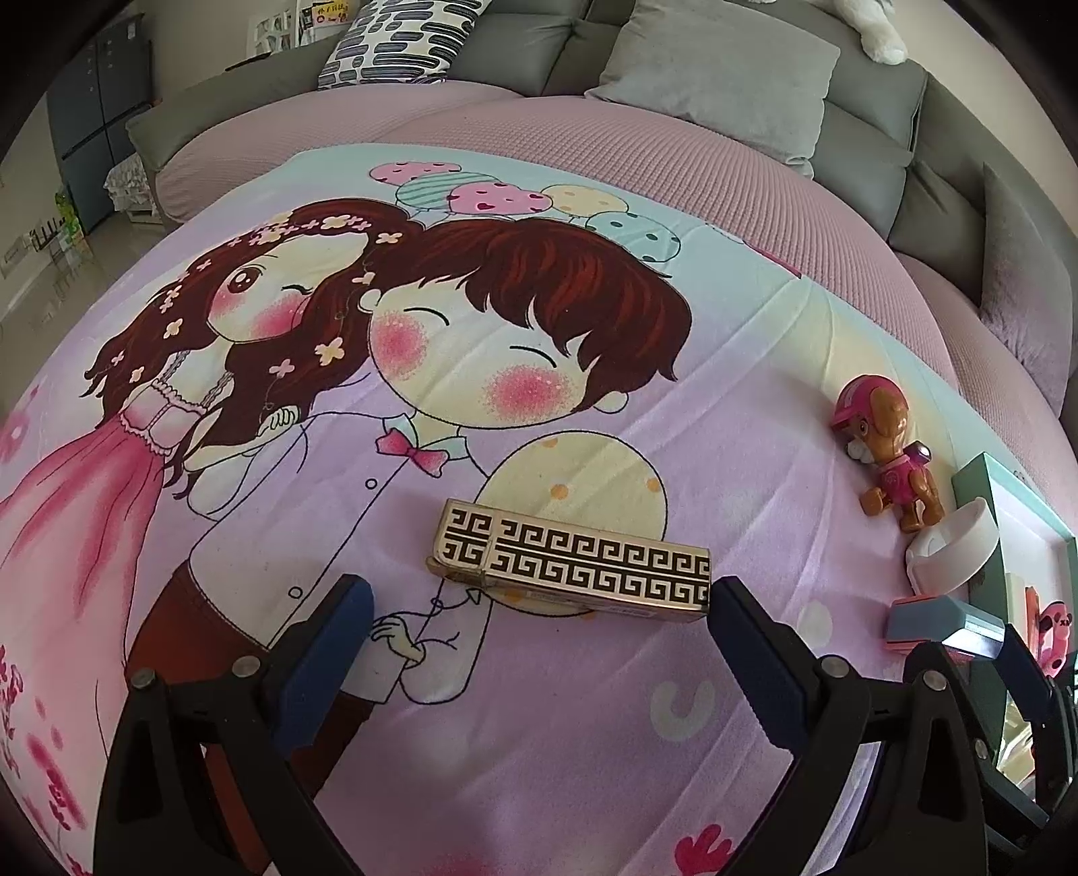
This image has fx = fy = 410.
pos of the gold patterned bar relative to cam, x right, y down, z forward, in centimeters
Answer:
(-0.9, 2.3, 10.9)
